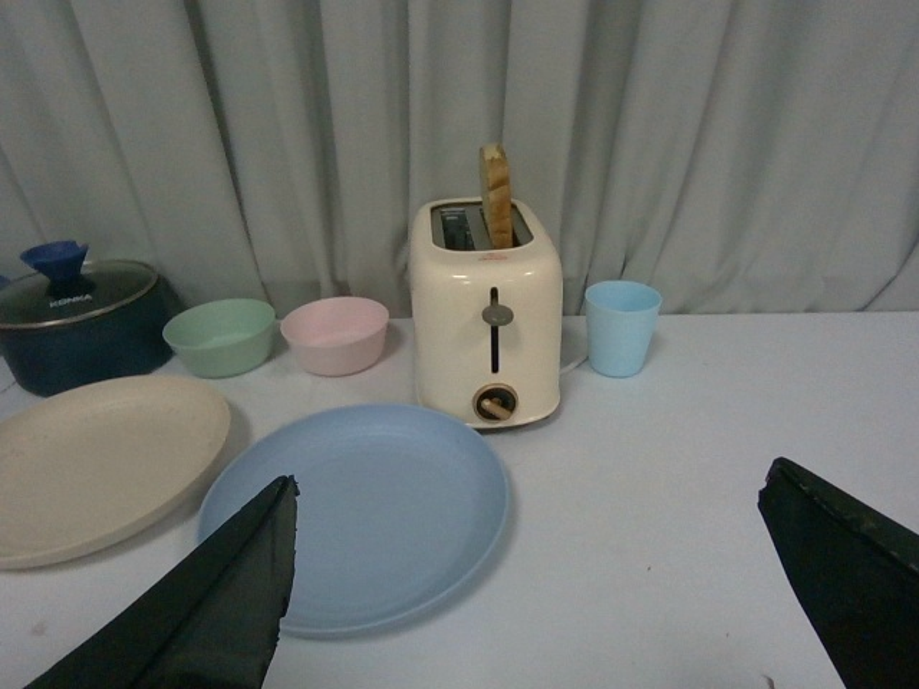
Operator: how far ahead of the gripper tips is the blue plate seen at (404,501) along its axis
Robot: The blue plate seen at (404,501): 25.3 cm.
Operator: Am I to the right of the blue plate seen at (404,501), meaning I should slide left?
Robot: Yes.
